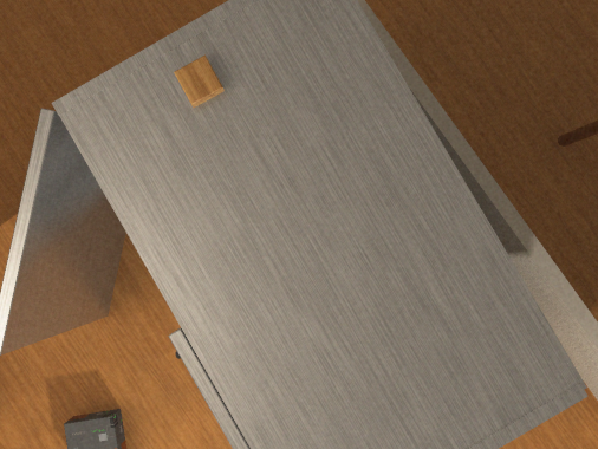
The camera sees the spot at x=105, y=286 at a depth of 1.24 m.
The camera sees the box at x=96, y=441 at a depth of 1.24 m.
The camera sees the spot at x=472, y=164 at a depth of 1.12 m.
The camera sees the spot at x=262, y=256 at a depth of 0.81 m.
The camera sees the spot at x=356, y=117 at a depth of 0.82 m.
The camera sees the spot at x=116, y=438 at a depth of 1.24 m.
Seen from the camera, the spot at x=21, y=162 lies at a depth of 2.03 m.
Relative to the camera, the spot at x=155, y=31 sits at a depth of 2.05 m.
